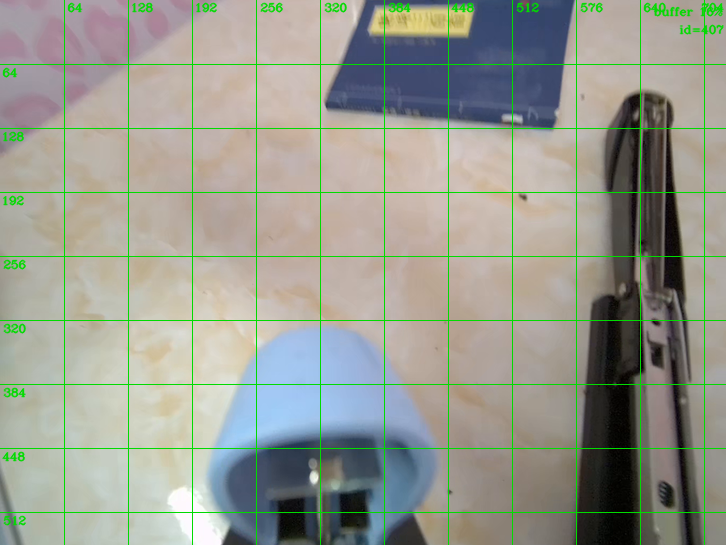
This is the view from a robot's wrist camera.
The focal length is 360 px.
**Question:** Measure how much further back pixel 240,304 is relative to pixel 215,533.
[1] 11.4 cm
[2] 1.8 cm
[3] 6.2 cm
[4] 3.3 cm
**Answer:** [3] 6.2 cm

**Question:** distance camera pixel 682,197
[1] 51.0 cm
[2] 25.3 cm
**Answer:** [2] 25.3 cm

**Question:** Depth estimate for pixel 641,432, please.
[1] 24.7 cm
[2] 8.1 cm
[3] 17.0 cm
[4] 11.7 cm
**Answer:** [3] 17.0 cm

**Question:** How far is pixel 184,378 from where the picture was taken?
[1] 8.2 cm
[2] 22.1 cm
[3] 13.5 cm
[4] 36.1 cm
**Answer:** [2] 22.1 cm

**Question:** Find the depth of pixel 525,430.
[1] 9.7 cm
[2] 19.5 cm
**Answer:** [2] 19.5 cm

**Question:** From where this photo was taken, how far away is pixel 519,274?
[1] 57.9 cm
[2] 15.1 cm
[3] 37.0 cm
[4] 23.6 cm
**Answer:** [4] 23.6 cm

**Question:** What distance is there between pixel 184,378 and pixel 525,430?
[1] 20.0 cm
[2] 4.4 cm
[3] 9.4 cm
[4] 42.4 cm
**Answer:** [1] 20.0 cm

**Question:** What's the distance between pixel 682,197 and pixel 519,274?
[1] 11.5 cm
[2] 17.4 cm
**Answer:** [1] 11.5 cm

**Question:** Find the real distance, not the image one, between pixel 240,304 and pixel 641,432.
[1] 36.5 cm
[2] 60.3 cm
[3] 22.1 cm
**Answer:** [3] 22.1 cm

